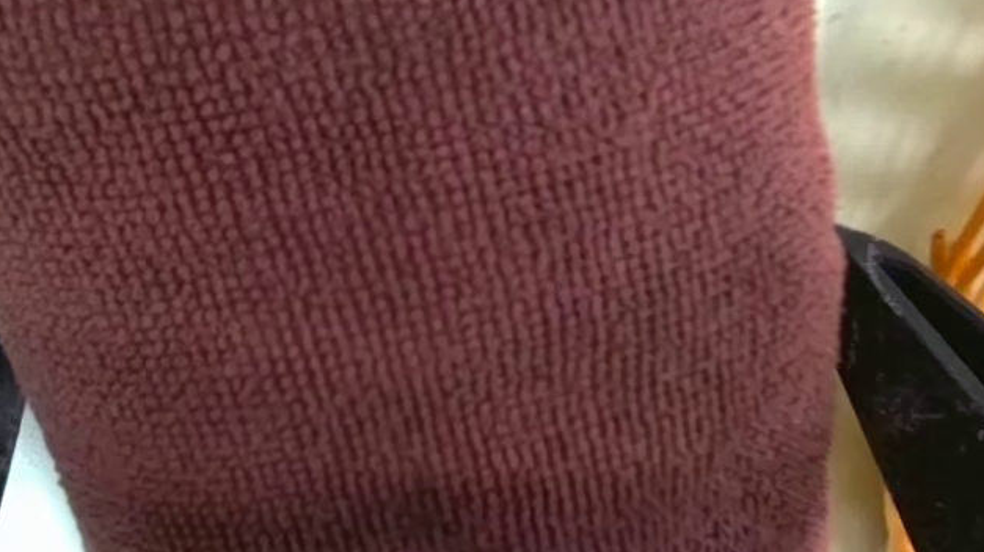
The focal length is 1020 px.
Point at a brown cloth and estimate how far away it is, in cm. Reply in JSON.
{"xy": [372, 160], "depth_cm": 7.5}
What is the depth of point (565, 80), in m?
0.076
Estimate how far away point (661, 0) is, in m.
0.077
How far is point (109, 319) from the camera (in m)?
0.080
